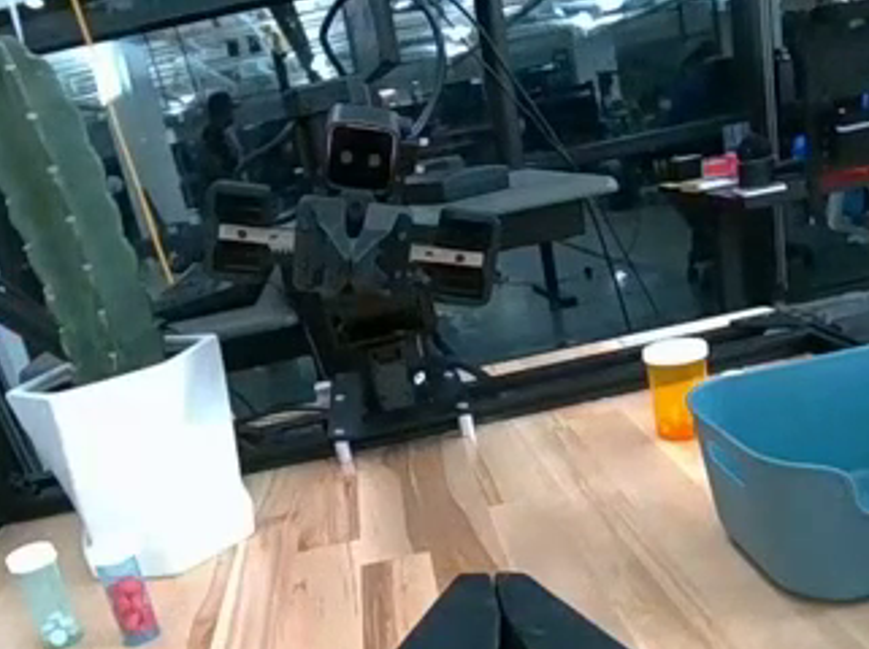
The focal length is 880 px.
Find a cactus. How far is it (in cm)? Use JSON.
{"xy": [41, 160], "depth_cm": 54.8}
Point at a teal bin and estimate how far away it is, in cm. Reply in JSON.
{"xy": [837, 431], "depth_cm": 51.1}
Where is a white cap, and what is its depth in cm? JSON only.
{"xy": [675, 350], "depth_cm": 64.3}
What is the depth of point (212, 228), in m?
0.561
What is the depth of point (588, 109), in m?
3.525
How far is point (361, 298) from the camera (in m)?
0.726
